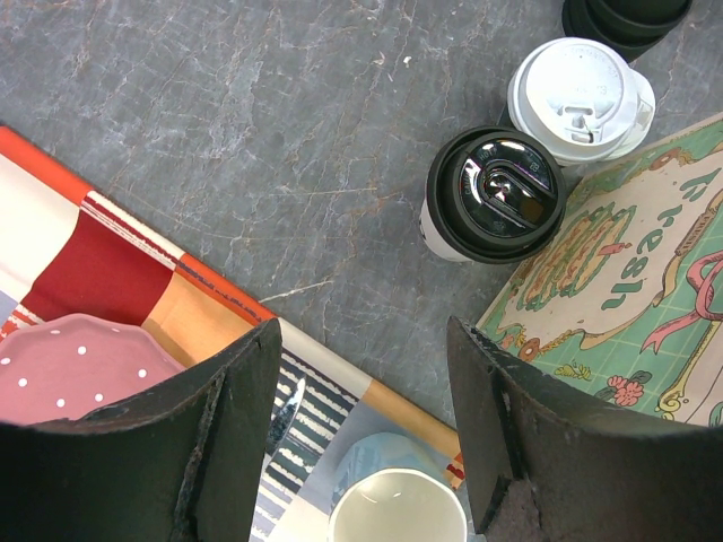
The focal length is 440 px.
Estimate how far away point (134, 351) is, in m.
0.353
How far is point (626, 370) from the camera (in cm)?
17.6
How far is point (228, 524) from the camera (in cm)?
9.5
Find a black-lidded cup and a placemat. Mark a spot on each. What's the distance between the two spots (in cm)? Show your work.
Black-lidded cup: at (493, 209), depth ≈ 26.5 cm
Placemat: at (76, 254), depth ≈ 36.4 cm
Difference across the image ≈ 31.8 cm
Depth difference = 36.4 − 26.5 = 9.9 cm
Straight-line distance = √(difference across the image² + depth difference²) = √(31.8² + 9.9²) = 33.3 cm
